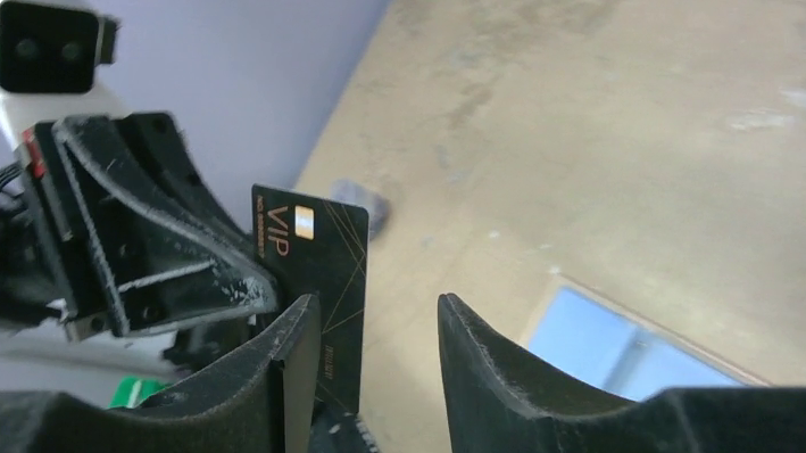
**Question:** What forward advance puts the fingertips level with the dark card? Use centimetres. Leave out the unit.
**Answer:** 4.0

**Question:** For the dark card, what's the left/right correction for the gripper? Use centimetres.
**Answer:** left 2.6

